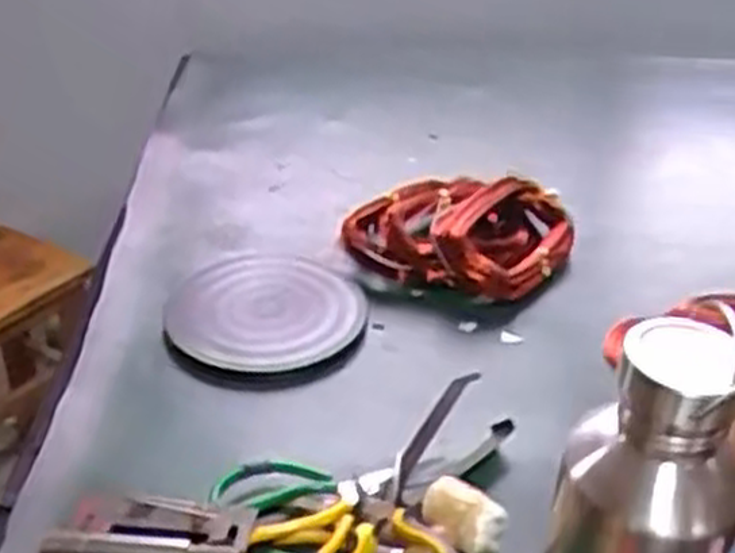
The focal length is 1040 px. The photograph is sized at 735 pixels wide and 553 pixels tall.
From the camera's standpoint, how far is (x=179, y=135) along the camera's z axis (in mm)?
1522

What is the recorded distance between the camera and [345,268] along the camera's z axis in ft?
3.762

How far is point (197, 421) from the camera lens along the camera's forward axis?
3.215ft

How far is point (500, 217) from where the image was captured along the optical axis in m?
1.200

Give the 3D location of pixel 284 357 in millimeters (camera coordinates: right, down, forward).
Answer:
(-78, 77, 998)

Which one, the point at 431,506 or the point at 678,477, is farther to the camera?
the point at 431,506

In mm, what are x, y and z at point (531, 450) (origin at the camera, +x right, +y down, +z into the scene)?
(145, 154, 912)

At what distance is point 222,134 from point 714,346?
98.8 centimetres

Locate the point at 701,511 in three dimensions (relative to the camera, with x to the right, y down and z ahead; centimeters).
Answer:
(21.0, 14.7, 64.3)

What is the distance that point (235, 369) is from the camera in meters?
1.000

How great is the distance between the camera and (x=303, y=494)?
84.7 centimetres

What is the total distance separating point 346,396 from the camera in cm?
98.7

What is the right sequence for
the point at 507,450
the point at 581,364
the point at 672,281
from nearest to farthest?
the point at 507,450, the point at 581,364, the point at 672,281

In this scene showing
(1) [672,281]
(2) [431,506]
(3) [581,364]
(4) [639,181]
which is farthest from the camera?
(4) [639,181]

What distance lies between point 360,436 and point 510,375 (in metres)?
0.162

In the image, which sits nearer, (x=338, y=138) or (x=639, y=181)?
(x=639, y=181)

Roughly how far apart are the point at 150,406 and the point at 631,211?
626 mm

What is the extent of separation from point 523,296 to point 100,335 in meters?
0.432

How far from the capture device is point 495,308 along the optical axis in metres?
1.081

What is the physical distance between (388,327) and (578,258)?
0.255 metres

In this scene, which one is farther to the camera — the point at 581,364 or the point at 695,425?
the point at 581,364

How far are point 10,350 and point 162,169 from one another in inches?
30.71

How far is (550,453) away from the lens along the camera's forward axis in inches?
36.03
